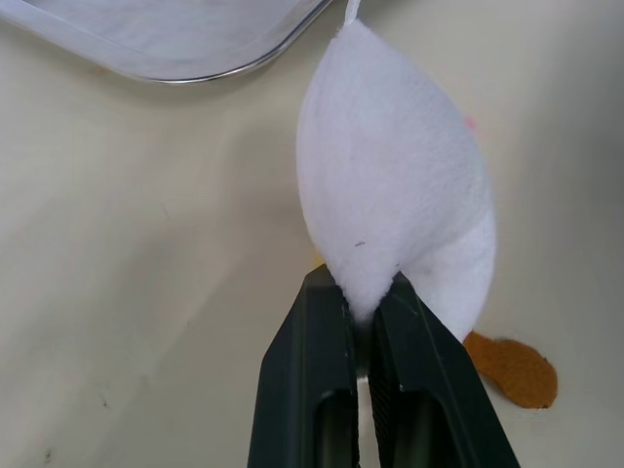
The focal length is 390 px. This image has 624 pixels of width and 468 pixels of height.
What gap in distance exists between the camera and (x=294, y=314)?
0.067 metres

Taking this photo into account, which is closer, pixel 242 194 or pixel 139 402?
pixel 139 402

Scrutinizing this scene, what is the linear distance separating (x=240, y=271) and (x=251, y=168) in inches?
1.56

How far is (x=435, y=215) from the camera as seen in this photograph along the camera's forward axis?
0.267 ft

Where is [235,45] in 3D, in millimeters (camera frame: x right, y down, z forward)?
(-34, -81, 166)

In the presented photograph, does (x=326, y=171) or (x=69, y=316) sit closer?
(x=326, y=171)

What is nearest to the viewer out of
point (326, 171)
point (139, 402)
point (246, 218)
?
point (326, 171)

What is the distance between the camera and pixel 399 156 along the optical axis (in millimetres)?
77

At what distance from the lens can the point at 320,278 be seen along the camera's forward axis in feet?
0.239

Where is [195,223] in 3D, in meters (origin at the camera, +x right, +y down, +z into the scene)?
(-0.040, -0.003, 0.131)

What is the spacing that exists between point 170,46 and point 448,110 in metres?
0.138

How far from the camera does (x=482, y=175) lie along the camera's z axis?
0.092 metres

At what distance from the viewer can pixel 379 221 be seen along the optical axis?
7.3cm

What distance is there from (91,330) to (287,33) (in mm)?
140

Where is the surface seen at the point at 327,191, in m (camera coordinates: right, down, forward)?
(0.003, -0.008, 0.075)

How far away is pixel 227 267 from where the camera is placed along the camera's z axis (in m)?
0.124

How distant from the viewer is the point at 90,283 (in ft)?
0.399

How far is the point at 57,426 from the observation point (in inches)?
4.09

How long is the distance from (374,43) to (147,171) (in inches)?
3.72

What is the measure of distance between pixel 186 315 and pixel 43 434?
0.048m

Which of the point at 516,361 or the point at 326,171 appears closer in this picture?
the point at 326,171

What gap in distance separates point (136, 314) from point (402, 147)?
0.093m

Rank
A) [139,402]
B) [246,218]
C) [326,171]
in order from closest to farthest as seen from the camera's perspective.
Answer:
[326,171]
[139,402]
[246,218]
